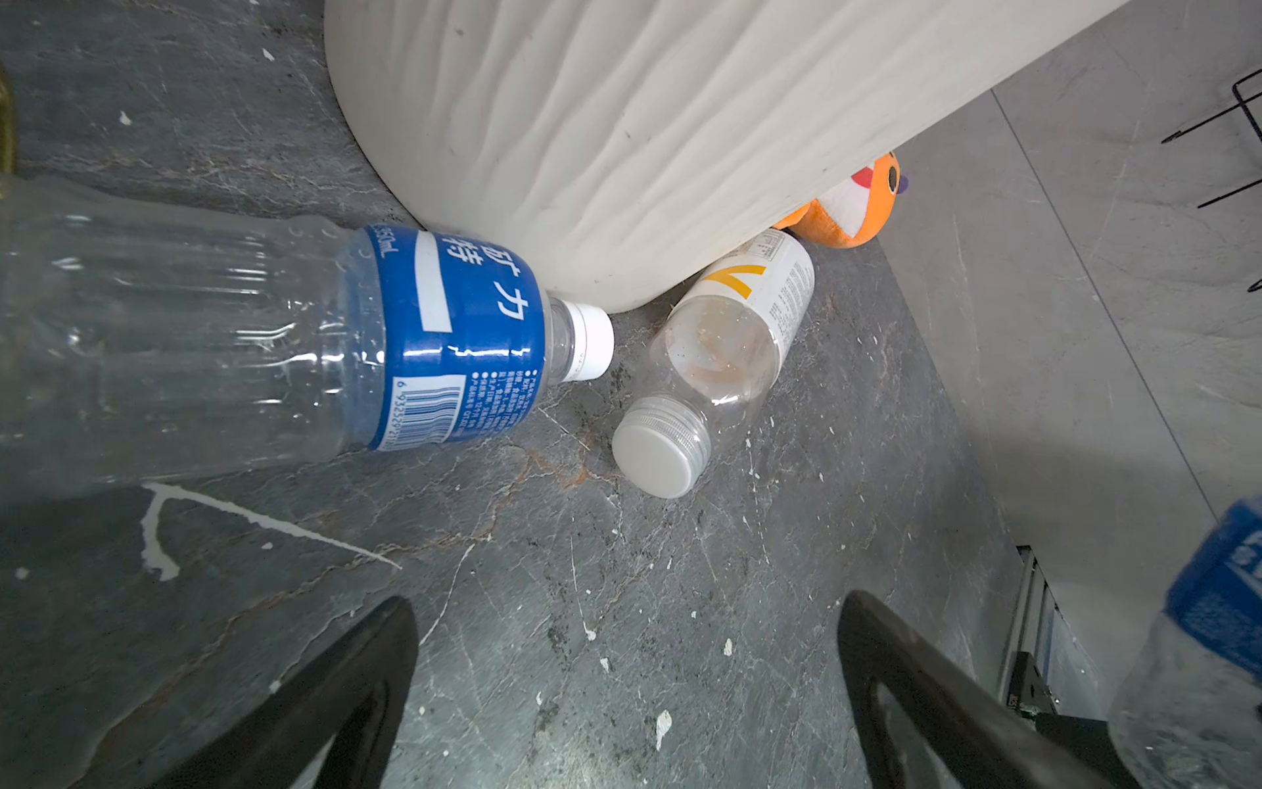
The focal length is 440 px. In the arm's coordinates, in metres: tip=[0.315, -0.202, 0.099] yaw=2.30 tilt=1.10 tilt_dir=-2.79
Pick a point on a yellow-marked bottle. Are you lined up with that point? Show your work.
Yellow-marked bottle: pixel (730, 342)
Going straight down, the gripper lands at: (478, 634)
Gap right in the image ≈ 0.077 m
Gap up in the image ≈ 0.111 m
Image right, in the arm's axes = (cos(yaw), sin(yaw)) = (cos(2.30), sin(2.30)) = (-0.666, 0.746)
Image up, in the arm's axes = (-sin(yaw), cos(yaw)) = (-0.746, -0.666)
Move = gap right · image right + gap up · image up = 0.077 · (-0.666, 0.746) + 0.111 · (-0.746, -0.666) = (-0.134, -0.016) m
Target = tip + move = (0.315, -0.202) + (-0.134, -0.016) = (0.181, -0.218) m
Distance to move = √((-0.134)² + (-0.016)²) = 0.135 m
Lined up (within 0.02 m)? 0.135 ≥ 0.02, so no
